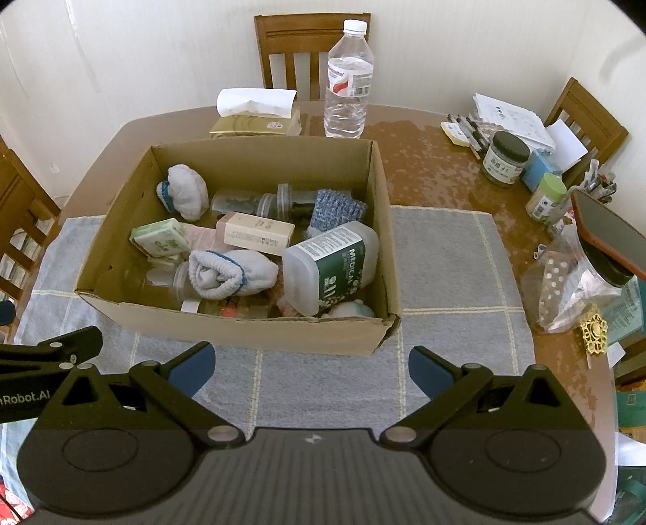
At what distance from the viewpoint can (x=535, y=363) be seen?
0.926 ft

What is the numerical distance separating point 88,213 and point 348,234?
1.537 ft

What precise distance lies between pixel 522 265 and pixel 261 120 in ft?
1.488

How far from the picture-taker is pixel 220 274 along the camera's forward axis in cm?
28.2

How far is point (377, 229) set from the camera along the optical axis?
0.298 meters

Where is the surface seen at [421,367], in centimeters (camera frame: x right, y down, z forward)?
(4.6, 3.9, 11.8)

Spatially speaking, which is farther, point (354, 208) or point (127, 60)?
point (127, 60)

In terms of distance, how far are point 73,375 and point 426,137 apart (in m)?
0.603

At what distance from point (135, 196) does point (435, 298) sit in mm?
378

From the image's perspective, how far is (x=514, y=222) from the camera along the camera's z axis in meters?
0.396

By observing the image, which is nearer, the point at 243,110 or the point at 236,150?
the point at 236,150

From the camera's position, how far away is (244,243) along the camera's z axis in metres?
0.305

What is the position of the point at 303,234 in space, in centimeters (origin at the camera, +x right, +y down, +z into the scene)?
(-1.1, -4.8, 33.8)

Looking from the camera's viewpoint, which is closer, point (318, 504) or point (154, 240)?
point (318, 504)

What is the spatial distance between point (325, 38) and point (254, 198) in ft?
2.770

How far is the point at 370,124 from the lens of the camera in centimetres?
52.1

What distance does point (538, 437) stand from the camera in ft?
0.143

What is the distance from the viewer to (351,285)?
277mm

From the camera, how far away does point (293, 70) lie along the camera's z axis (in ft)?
2.865

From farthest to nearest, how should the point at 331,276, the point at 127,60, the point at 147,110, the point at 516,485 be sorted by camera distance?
the point at 147,110 > the point at 127,60 > the point at 331,276 > the point at 516,485

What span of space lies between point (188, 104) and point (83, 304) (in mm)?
1081

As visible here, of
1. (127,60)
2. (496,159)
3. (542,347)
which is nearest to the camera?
(542,347)

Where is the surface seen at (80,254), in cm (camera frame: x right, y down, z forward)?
(-36.9, -3.6, 37.1)
